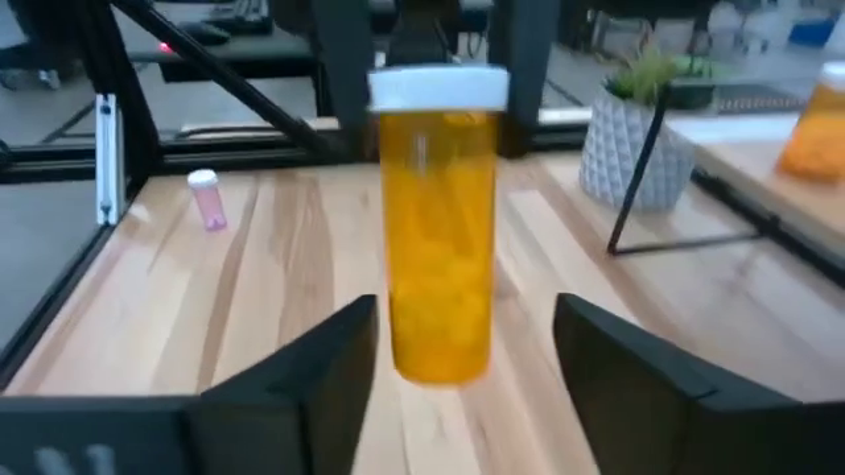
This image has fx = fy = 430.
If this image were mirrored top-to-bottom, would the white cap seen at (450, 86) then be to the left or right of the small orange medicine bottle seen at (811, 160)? Left.
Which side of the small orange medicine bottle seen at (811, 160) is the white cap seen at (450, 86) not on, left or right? Right.
